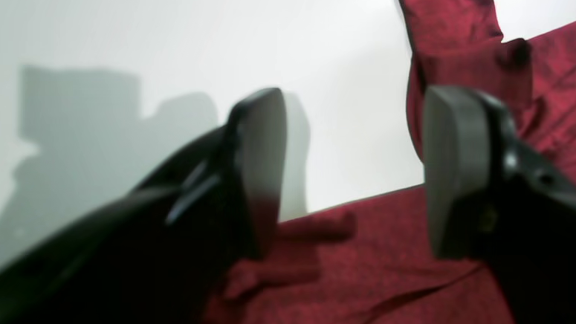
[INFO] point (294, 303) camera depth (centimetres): 20.4
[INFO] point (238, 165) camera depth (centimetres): 9.0
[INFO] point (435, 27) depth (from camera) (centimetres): 22.9
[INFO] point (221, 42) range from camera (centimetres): 22.0
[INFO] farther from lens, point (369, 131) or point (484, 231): point (369, 131)
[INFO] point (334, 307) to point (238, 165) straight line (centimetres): 14.1
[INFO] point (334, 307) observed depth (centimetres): 20.6
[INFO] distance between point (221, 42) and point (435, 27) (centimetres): 12.4
